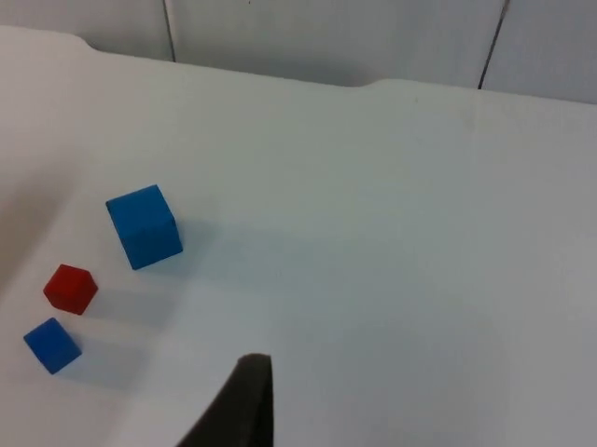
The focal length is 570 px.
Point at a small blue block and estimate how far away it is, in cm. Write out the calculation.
Pixel: (51, 345)
Edges: (38, 326), (66, 364)
Size in the image = √((66 − 38)² + (364 − 326)²) = 47 px
Physical size ≈ 3.9 cm
Distance = focal length × physical size / size in the image = 570 × 3.9 / 47 = 47.3 cm
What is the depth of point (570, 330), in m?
0.507
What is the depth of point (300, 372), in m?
0.477
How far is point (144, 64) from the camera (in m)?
0.726
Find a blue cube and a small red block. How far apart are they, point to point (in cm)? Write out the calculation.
Blue cube: at (145, 226), depth ≈ 50.4 cm
Small red block: at (71, 288), depth ≈ 48.8 cm
Difference in the image plane ≈ 7.9 cm
Depth difference = 50.4 − 48.8 = 1.6 cm
Distance = √(difference in the image plane² + depth difference²) = √(7.9² + 1.6²) = 8.1 cm
